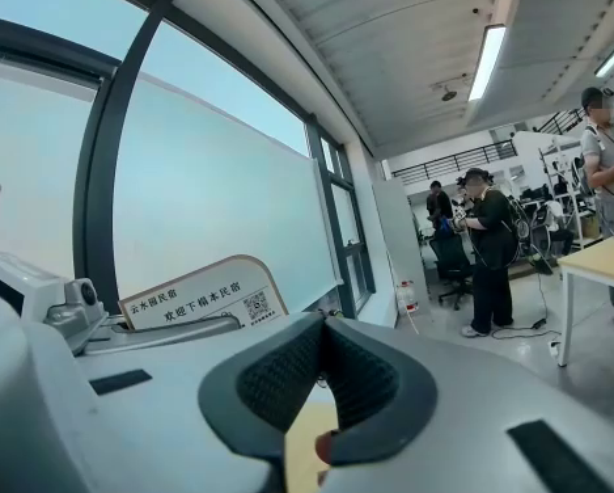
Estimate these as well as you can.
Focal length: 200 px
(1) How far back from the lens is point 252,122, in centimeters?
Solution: The camera is 123.3 centimeters from point 252,122.
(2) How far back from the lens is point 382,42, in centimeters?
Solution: The camera is 115.3 centimeters from point 382,42.
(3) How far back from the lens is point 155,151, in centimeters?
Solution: The camera is 65.2 centimeters from point 155,151.
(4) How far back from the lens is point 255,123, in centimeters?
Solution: The camera is 126.0 centimeters from point 255,123.
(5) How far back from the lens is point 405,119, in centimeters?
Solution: The camera is 250.7 centimeters from point 405,119.
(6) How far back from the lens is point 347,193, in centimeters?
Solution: The camera is 253.5 centimeters from point 347,193.
